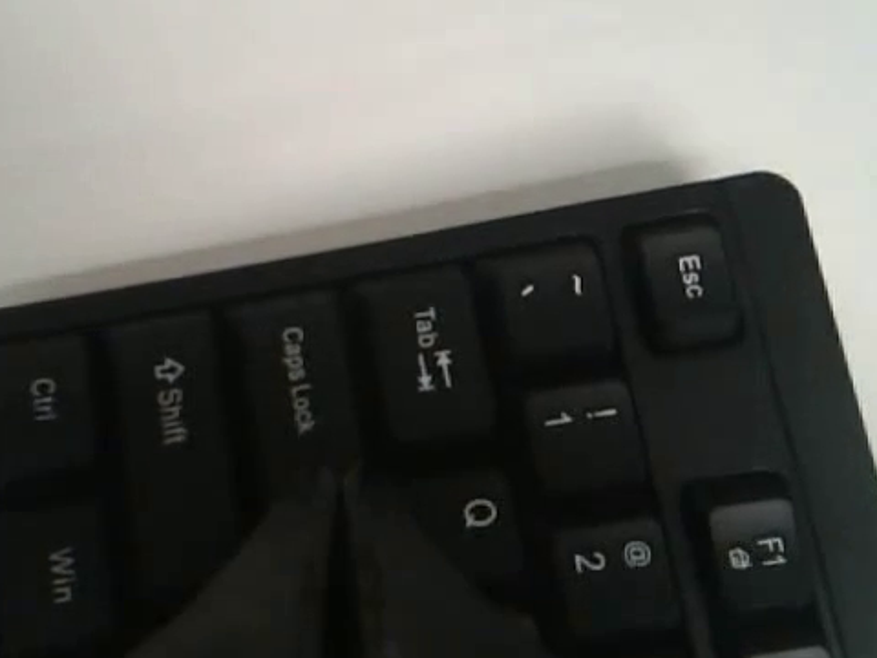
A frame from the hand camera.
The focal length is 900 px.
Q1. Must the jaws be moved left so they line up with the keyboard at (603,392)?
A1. No

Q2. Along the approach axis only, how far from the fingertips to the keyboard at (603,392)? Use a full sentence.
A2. The approach depth from the fingertips to the keyboard at (603,392) is about 0.013 m.

